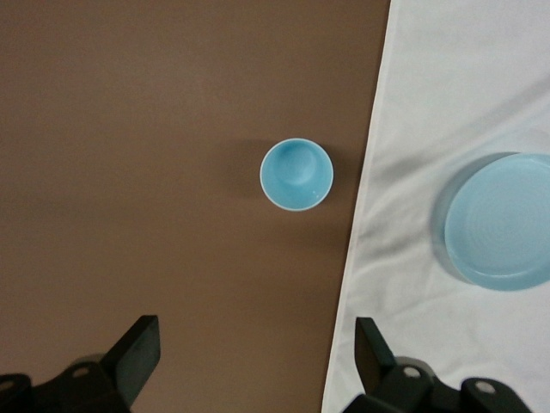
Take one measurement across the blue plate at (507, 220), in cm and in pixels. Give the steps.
Actual span ≈ 17.7 cm
Edge pixels: (496, 160), (496, 289)
Apparent span = 289 − 160 = 129 px
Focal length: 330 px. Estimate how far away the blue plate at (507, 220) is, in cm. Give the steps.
Distance from the camera = focal length × actual span / apparent span = 330 × 17.7 / 129 = 45.3 cm
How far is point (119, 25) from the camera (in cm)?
39.3
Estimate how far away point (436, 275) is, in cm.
46.1
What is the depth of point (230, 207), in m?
0.446
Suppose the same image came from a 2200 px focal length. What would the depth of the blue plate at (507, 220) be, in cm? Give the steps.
Distance from the camera = focal length × actual span / apparent span = 2200 × 17.7 / 129 = 301.9 cm
